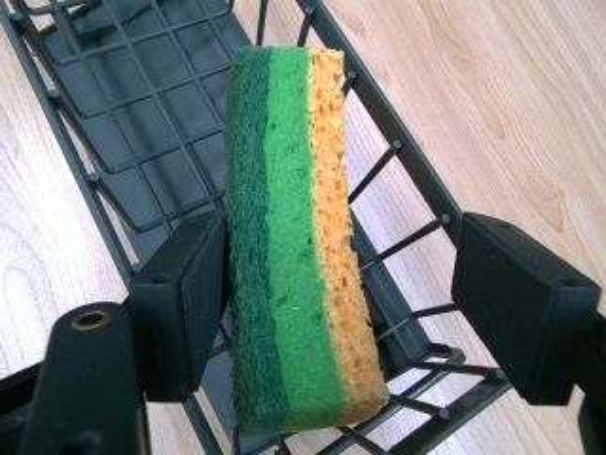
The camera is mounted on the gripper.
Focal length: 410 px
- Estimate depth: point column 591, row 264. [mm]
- 250 millimetres
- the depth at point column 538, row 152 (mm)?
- 266 millimetres
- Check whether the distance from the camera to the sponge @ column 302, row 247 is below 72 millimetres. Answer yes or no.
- no
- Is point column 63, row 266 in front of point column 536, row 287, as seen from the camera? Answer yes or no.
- no
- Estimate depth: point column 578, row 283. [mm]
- 67 millimetres
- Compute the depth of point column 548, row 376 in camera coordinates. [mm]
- 71 millimetres
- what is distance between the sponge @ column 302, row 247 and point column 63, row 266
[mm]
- 150 millimetres
